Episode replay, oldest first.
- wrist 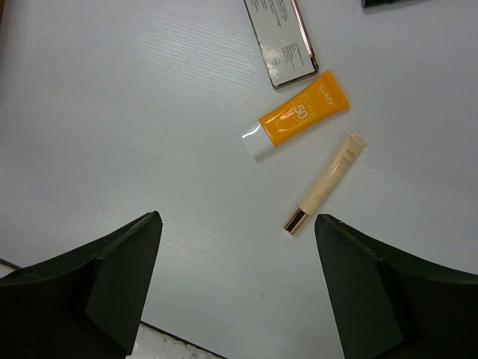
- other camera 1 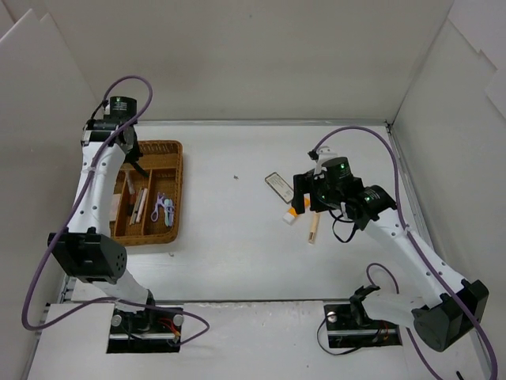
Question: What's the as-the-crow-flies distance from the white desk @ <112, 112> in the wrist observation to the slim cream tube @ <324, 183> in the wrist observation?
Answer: Estimated: 264 mm.

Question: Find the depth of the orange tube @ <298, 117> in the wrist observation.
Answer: 305 mm from the camera.

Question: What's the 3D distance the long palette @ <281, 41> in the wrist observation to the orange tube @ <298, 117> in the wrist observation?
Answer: That's roughly 84 mm.

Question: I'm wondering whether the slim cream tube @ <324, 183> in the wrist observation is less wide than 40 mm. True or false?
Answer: True.

